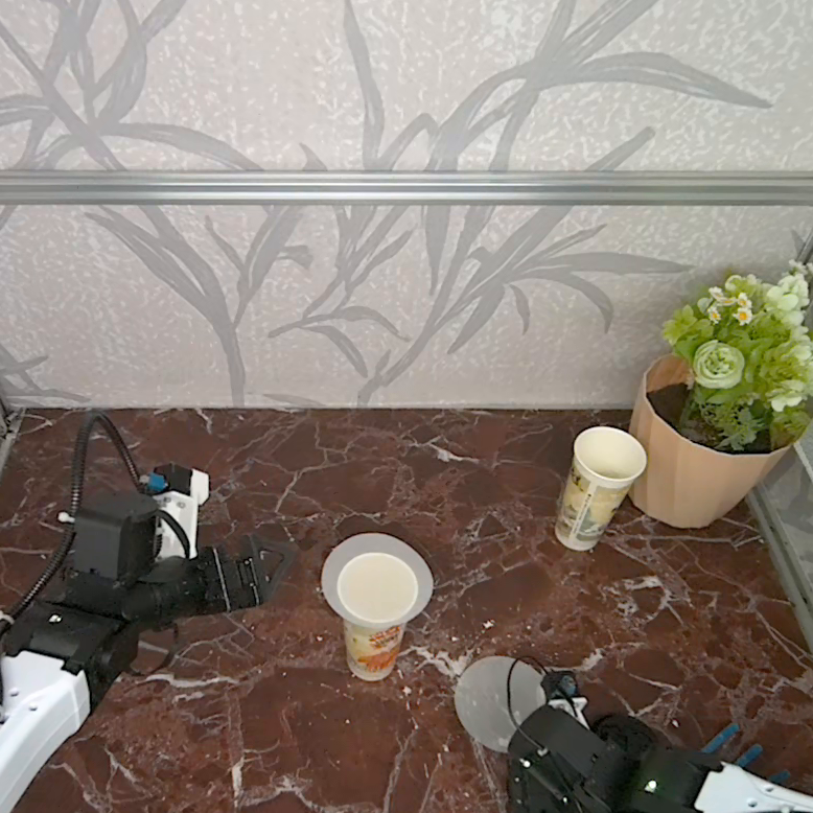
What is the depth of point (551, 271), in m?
1.086
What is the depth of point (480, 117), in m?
0.921
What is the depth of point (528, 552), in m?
1.068
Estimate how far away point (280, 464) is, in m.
1.163
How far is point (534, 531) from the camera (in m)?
1.092
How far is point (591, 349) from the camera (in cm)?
119.4
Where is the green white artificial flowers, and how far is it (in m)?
(757, 365), 0.879 m
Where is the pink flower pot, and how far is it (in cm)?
(678, 478), 99.3 cm
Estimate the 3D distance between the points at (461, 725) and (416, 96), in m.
0.741
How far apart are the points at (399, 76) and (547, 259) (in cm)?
33.0
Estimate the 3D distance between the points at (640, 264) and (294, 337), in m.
0.504
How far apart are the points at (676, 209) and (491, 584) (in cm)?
55.1
